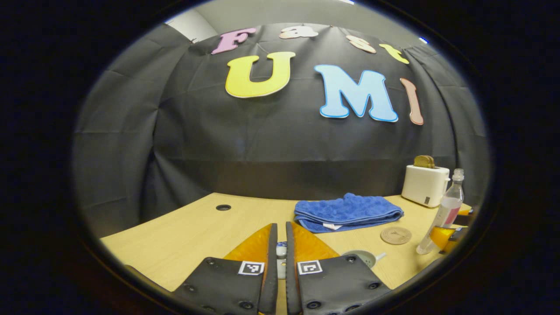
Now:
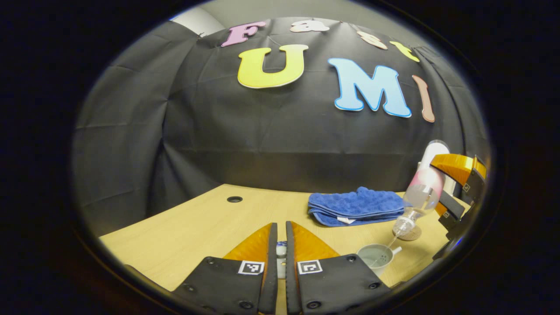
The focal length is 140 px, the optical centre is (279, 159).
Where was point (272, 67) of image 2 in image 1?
[259, 75]
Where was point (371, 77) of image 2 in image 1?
[357, 83]
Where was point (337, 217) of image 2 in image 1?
[323, 223]
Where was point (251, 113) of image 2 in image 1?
[238, 122]
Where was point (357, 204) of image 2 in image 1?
[343, 210]
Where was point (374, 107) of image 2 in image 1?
[360, 113]
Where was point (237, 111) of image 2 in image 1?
[225, 121]
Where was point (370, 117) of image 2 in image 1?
[356, 123]
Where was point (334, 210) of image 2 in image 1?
[319, 217]
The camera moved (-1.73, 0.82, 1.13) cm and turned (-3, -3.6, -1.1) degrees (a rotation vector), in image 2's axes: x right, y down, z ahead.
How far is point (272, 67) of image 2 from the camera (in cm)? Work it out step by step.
Match in image 1: (259, 75)
Lens distortion: too large to triangulate
Estimated depth ≈ 49.5 cm
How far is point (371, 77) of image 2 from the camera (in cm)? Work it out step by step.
Match in image 1: (357, 83)
Lens distortion: too large to triangulate
Estimated depth ≈ 41.0 cm
